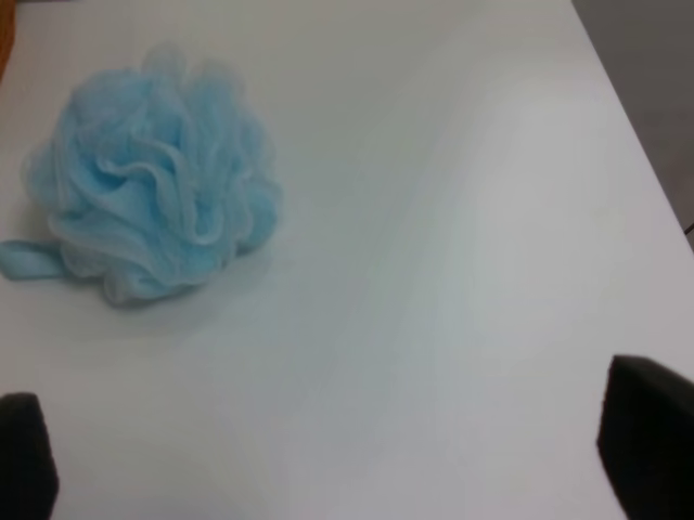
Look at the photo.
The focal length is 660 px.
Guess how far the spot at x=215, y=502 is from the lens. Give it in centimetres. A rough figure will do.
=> 24 cm
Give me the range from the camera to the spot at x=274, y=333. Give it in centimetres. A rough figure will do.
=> 29 cm
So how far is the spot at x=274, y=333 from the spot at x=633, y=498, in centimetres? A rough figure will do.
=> 20 cm
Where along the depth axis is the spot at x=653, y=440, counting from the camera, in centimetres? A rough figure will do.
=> 10 cm
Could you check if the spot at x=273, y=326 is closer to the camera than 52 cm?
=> yep
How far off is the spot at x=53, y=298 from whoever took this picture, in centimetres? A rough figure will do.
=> 30 cm
